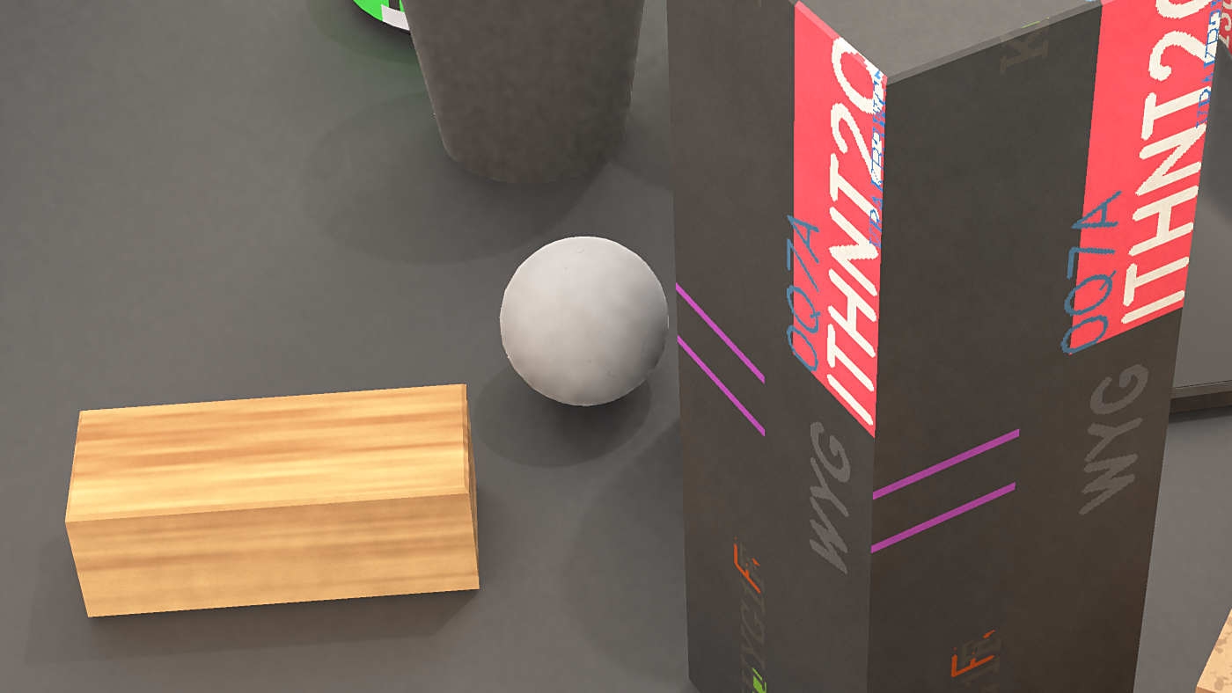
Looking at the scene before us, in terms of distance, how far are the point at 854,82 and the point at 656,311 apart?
9.18 inches

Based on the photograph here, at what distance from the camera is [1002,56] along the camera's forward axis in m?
0.436

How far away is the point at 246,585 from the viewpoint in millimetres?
627

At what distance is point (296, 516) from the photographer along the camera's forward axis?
614mm

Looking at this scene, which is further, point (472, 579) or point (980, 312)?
point (472, 579)

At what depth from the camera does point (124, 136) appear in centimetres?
78.0

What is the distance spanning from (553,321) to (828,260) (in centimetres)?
19.5

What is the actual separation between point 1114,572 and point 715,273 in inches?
4.13

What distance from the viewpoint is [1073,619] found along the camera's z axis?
0.542 metres

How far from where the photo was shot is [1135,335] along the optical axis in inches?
19.59

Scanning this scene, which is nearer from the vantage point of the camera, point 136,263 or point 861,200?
point 861,200

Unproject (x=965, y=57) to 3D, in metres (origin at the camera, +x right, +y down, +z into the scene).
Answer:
(0.057, -0.047, 0.431)

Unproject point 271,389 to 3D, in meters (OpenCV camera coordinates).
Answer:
(-0.090, 0.011, 0.692)

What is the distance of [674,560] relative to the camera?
639mm

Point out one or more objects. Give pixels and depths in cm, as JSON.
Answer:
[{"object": "ball", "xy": [584, 321], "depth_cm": 65.3}]

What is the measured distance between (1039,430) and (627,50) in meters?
0.269

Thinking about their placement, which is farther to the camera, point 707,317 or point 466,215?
point 466,215

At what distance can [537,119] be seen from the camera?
0.735 m
